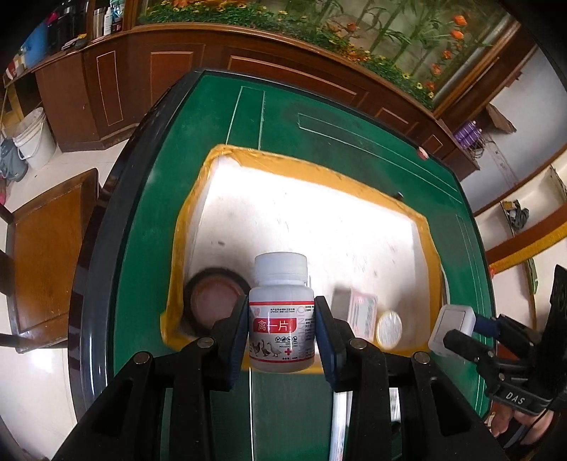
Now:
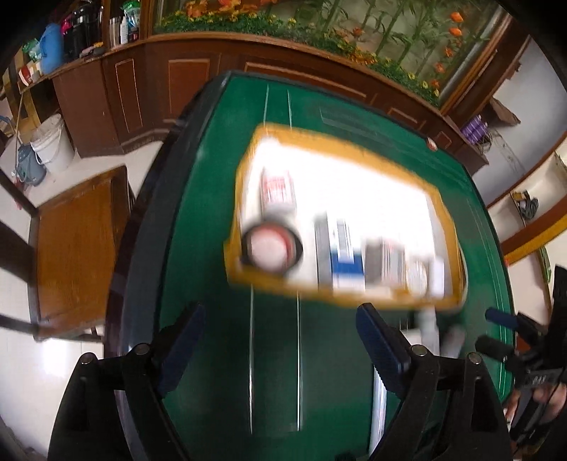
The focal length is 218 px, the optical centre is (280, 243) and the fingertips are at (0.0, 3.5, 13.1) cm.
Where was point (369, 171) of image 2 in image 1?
[345, 195]
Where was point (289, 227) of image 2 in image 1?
[238, 276]
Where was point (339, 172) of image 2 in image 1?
[309, 197]
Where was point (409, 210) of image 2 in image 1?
[389, 242]
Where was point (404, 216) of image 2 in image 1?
[383, 249]
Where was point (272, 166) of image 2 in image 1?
[227, 194]
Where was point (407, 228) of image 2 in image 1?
[384, 265]
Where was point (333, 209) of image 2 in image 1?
[297, 244]
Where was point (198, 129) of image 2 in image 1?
[152, 146]
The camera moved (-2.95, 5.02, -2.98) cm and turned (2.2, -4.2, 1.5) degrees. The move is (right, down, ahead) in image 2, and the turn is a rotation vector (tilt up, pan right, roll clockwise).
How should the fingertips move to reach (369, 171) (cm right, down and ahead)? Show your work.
Match in image 1: (345, 195)
Lens distortion: too large to triangulate
Estimated depth ≈ 27.9 cm
Right of the camera ≈ 12.6 cm
Down from the camera ≈ -10.3 cm
From the fingertips = (right, down, depth) - fingertips = (12.6, -10.3, 27.9) - (0.0, 3.5, 13.1) = (12.6, -13.8, 14.8) cm
Between the fingers? no
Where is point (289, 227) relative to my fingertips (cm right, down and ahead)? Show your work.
Match in image 1: (238, 276)
Lens distortion: small
With the camera's turn undone = (238, 276) rotated by (-2.2, 4.2, -1.5) degrees = (255, 285)
Parallax in y = 285 - 227 = 58 px
Pixels from centre = 285 - 243 = 42 px
Depth = (focal length × move down - pixels from centre × move ahead) / parallax = (218 × 5.02 - 42 × (-2.98)) / 58 = (1094.36 - (-125.16)) / 58 = 1219.52 / 58 = 21.0 cm
Right of the camera = (x - centre x) × depth / focal length = (289 - 280) × 21.0 / 218 = 0.9 cm
Down from the camera = (y - centre y) × depth / focal length = (227 - 243) × 21.0 / 218 = -1.5 cm
From the fingertips = (right, down, depth) - fingertips = (0.9, -1.5, 21.0) - (0.0, 3.5, 13.1) = (0.9, -5.0, 7.9) cm
Between the fingers? no
